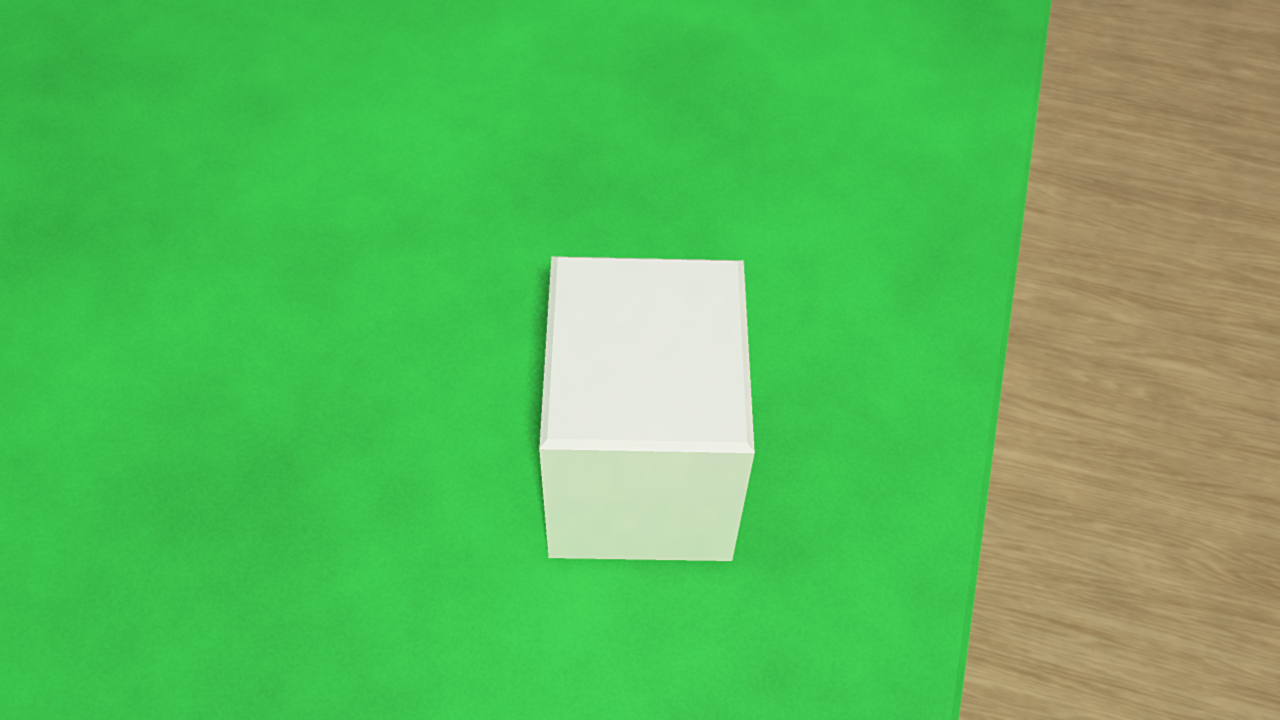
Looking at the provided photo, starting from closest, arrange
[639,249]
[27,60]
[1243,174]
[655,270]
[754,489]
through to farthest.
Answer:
[655,270] → [754,489] → [639,249] → [27,60] → [1243,174]

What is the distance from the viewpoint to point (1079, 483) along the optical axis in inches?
42.68

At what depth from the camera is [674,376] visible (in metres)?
0.23

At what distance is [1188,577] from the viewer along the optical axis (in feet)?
3.39

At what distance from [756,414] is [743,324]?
0.05m

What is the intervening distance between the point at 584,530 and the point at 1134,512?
944mm

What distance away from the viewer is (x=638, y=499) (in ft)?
0.78

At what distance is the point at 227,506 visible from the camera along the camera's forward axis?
266 mm

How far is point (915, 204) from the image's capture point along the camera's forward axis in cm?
32.4

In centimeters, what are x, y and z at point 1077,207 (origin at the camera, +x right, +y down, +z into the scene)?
(47.0, -16.4, 127.9)

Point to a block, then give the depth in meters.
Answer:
[645,408], 0.225 meters

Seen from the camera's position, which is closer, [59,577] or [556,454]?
[556,454]

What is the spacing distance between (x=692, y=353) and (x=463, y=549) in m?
0.07

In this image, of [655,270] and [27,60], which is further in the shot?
[27,60]

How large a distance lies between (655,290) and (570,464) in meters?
0.04

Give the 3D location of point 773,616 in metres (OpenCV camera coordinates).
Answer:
(0.029, 0.055, 0.255)

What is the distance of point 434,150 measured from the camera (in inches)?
13.02

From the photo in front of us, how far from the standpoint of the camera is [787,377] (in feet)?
0.95
